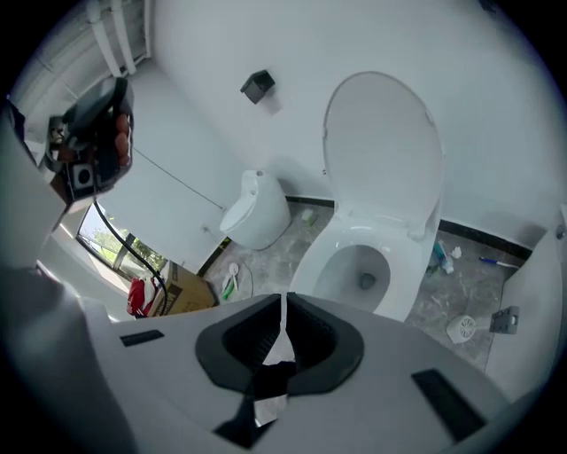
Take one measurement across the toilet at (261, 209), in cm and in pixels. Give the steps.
Physical span: about 63.4 cm
Edge pixels: (244, 247), (275, 179)
Span in the image = sqrt((275 - 244)^2 + (247 - 179)^2) = 75 px
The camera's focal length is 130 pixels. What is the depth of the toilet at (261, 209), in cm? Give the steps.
Depth = focal length * physical span / span in the image = 130 * 63.4 / 75 = 109.9 cm
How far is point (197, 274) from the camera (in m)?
1.533
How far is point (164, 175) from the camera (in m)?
1.105
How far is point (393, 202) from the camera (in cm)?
34.3
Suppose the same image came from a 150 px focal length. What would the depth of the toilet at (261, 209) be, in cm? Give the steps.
Depth = focal length * physical span / span in the image = 150 * 63.4 / 75 = 126.8 cm
